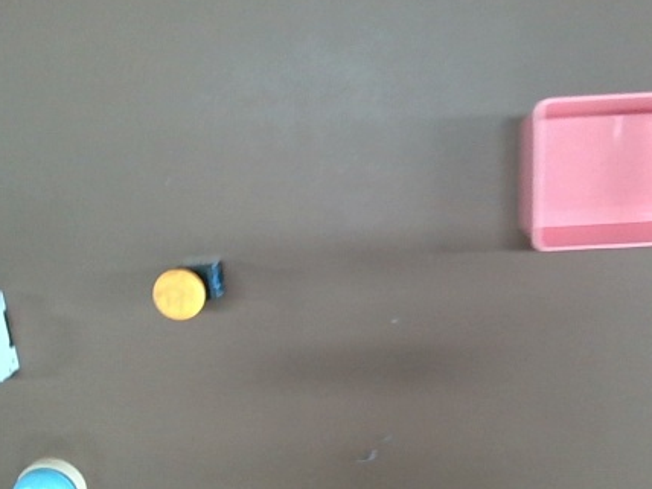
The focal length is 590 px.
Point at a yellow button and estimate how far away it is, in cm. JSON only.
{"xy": [178, 287], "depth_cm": 44.4}
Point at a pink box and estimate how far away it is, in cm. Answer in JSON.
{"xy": [626, 169], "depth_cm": 49.1}
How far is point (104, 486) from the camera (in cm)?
57.5
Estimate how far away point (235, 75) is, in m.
0.477
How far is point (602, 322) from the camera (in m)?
0.527
